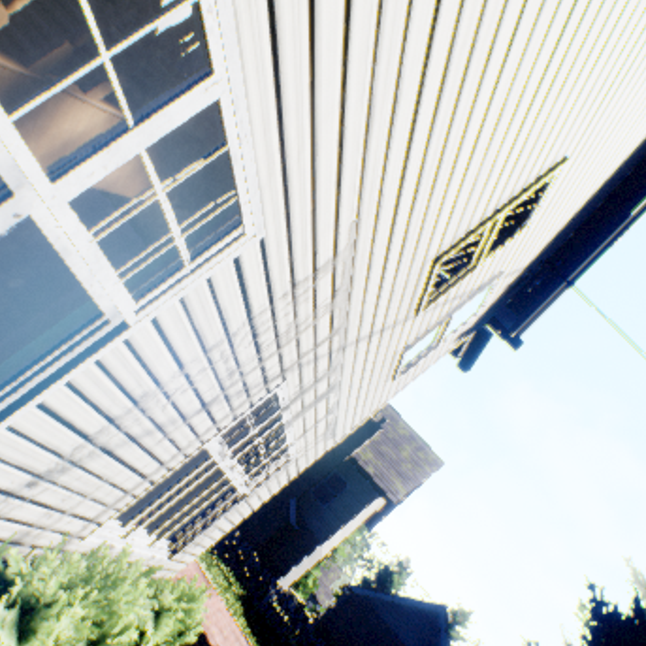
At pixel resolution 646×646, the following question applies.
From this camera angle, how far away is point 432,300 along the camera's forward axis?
6.26 metres

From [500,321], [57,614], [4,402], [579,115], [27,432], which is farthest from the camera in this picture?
[500,321]

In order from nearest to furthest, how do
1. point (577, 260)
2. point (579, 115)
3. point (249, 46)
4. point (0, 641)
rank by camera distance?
point (249, 46) < point (0, 641) < point (579, 115) < point (577, 260)

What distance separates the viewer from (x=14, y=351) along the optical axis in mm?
9298

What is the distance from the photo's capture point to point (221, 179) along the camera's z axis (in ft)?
9.14

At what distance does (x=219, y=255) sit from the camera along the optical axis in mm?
2847

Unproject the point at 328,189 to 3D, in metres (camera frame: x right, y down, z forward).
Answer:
(0.01, -0.66, 3.16)

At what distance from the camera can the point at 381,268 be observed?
4.58 metres

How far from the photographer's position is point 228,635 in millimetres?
14594

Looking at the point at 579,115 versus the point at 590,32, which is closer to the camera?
the point at 590,32

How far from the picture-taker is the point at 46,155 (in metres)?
2.01

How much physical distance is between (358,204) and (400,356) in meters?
3.94

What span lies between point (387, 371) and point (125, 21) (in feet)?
15.2

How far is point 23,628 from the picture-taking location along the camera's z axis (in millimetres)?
3241

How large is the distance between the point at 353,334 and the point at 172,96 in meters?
3.48

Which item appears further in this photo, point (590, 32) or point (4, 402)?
point (590, 32)

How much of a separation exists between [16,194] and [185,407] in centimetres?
226

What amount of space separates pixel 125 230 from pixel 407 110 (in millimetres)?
7853

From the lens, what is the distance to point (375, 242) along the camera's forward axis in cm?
412

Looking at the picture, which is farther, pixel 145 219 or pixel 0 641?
pixel 145 219

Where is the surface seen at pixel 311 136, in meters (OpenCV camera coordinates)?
(-0.07, -0.79, 2.72)

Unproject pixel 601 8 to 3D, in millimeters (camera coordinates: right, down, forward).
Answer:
(1592, -1801, 3942)

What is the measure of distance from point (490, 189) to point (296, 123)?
110 inches
